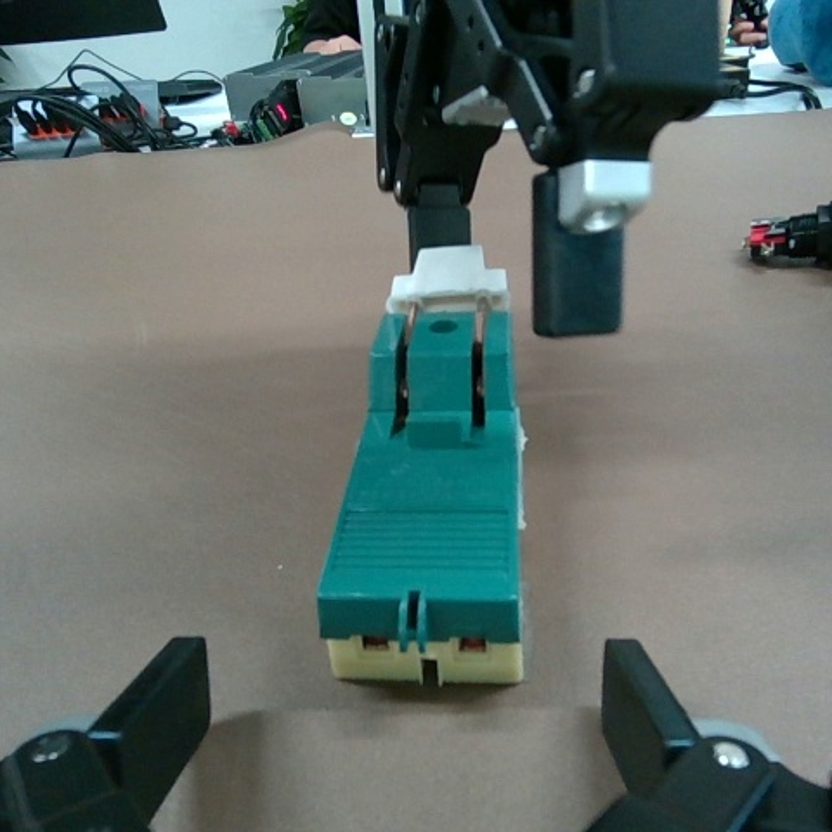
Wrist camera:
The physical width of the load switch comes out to 0.043 m.
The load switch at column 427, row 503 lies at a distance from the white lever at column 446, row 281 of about 0.084 m.
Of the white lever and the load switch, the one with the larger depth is the white lever.
